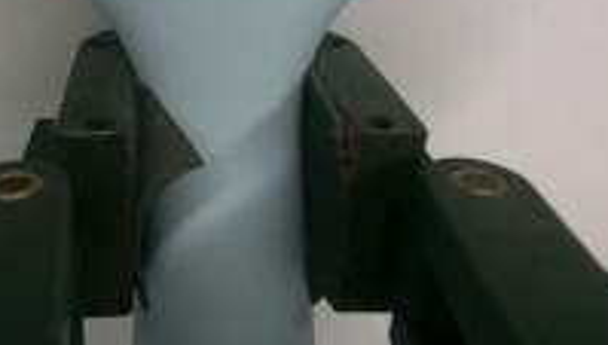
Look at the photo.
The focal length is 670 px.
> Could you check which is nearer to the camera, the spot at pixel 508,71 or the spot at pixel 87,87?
The spot at pixel 87,87
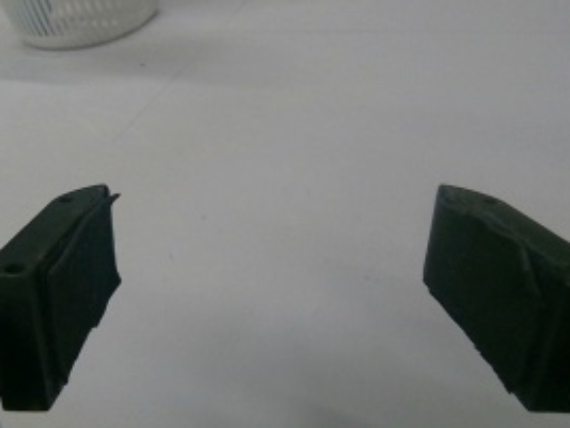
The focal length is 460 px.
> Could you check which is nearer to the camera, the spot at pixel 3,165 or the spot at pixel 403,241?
The spot at pixel 403,241
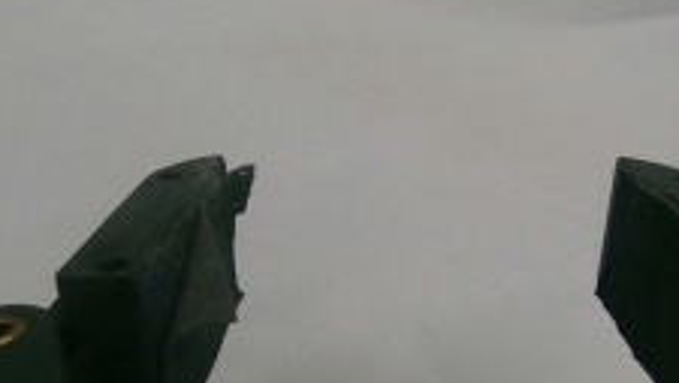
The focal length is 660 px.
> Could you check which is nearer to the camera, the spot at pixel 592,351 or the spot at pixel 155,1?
The spot at pixel 592,351
